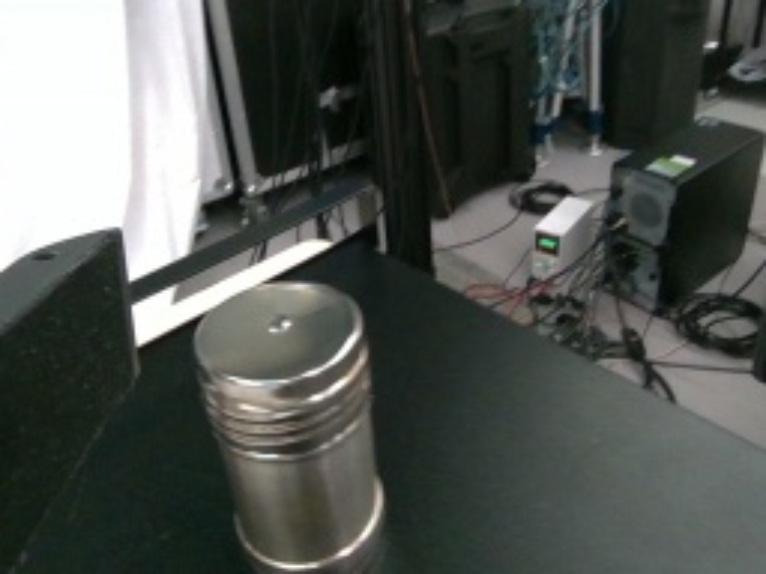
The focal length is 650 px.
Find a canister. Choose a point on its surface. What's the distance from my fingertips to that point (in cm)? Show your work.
Where the fingertips would meet: pixel (434, 251), depth ~ 11.2 cm
Canister: pixel (288, 431), depth ~ 14.6 cm
Ahead = object depth - fingertip depth = 14.6 - 11.2 = 3.4 cm
Right of the fingertips ~ -3.0 cm
Down from the fingertips ~ 4.3 cm
Total distance = sqrt(ahead**2 + right**2 + down**2) = sqrt(3.4**2 + (-3.0)**2 + 4.3**2) = 6.2 cm
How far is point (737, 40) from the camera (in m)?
2.919
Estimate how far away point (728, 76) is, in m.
2.729
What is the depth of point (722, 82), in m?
2.757
